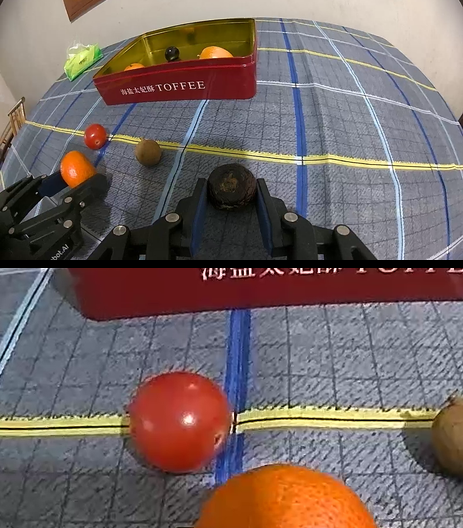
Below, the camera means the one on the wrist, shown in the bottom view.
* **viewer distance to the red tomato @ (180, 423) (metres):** 0.144
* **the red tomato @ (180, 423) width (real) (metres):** 0.031
